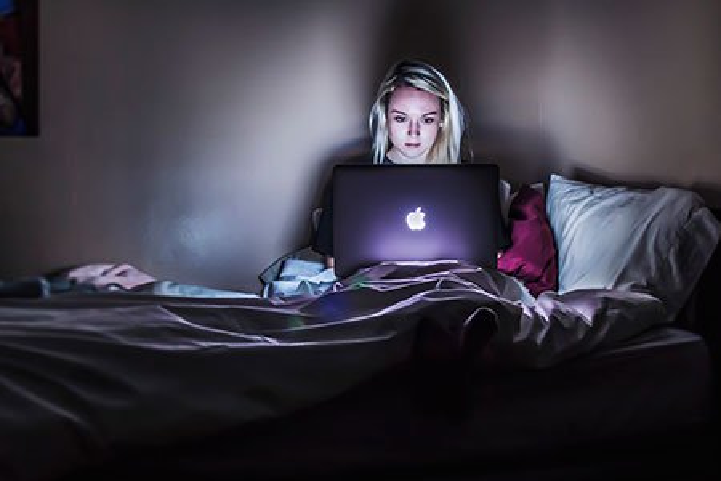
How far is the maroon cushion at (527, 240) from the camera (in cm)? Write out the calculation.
Edge pixels: (534, 186), (534, 295)
True span ≈ 28.5 cm
Span in the image = 295 - 186 = 109 px
Focal length ≈ 750 px
Depth = focal length × true span / span in the image = 750 × 28.5 / 109 = 196.1 cm
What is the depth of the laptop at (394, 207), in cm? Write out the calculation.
Edge pixels: (331, 226), (503, 221)
True span ≈ 38.6 cm
Span in the image = √((503 - 331)² + (226 - 221)²) = 172 px
Depth = focal length × true span / span in the image = 750 × 38.6 / 172 = 168.3 cm
